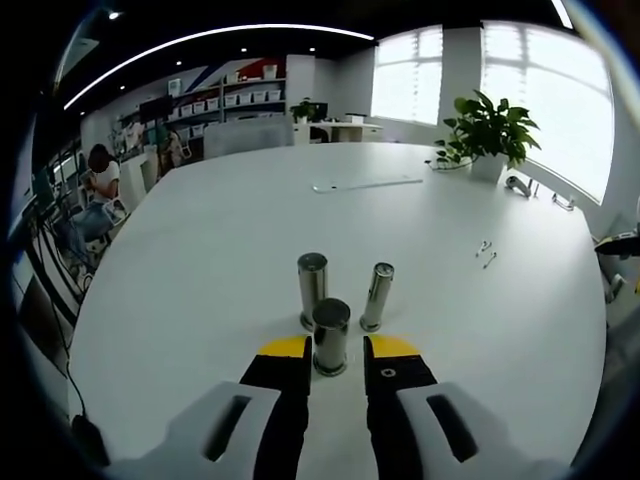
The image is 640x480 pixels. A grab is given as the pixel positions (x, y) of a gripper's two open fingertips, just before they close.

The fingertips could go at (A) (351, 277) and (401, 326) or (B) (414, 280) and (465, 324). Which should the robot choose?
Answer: A

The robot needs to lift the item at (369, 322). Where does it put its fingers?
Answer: [[353, 293], [399, 305]]

